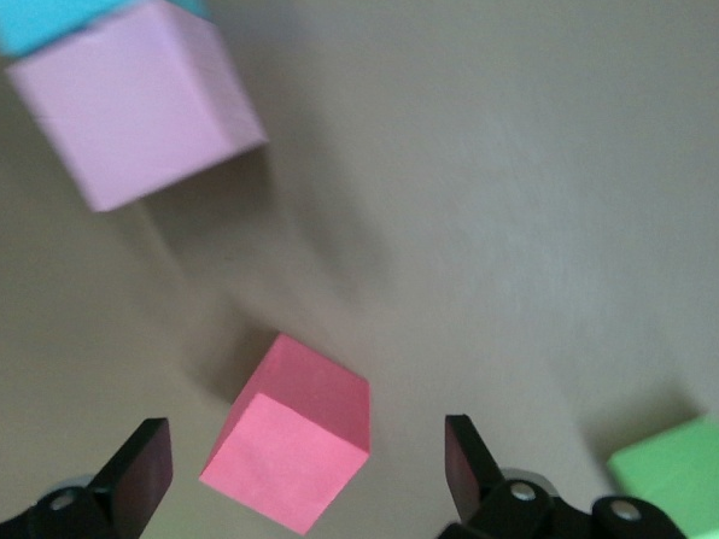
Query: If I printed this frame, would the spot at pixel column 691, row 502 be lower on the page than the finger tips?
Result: yes
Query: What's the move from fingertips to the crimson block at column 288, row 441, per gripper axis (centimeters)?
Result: left 1.1 centimetres, down 2.6 centimetres and forward 3.3 centimetres
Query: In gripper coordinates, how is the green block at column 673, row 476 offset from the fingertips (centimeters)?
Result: right 18.6 centimetres, down 6.7 centimetres and forward 6.9 centimetres
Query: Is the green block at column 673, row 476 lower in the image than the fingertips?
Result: yes
